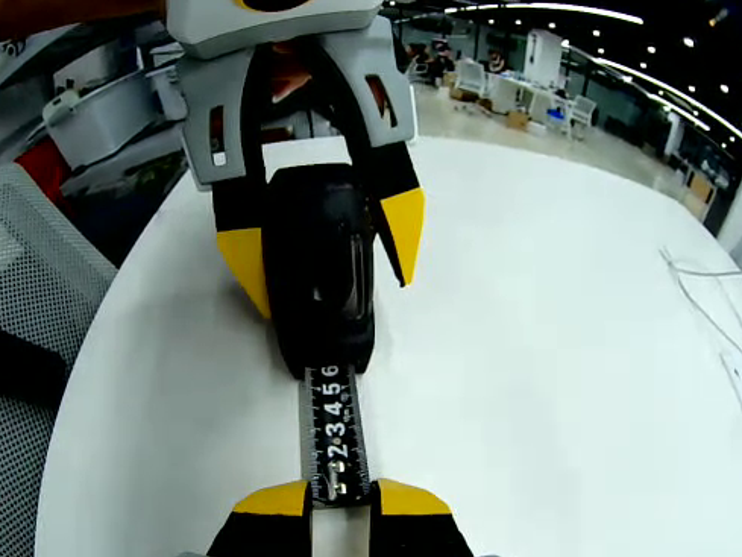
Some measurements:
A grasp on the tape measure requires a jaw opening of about 0.9 in.
